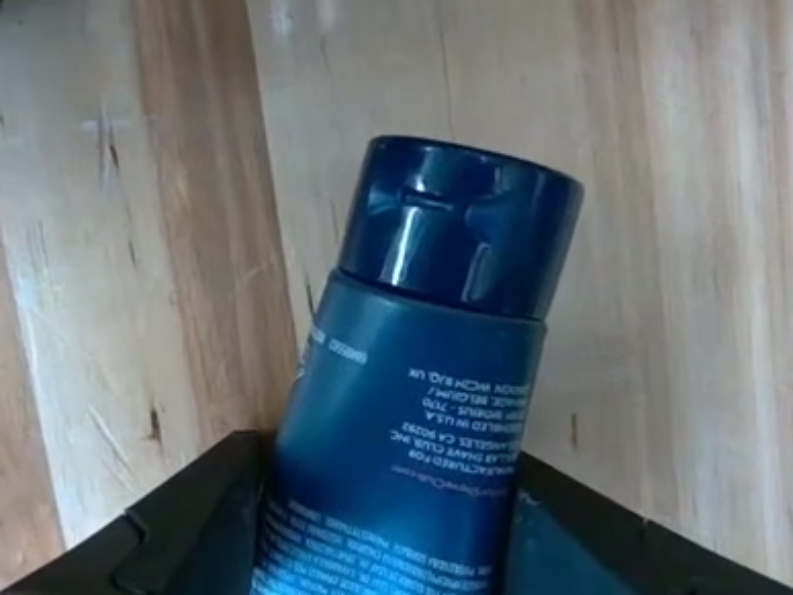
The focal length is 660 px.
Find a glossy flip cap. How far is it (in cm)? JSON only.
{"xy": [458, 227], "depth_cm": 7.7}
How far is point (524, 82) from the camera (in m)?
0.09
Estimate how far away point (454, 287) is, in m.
0.08
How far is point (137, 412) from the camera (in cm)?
10.2
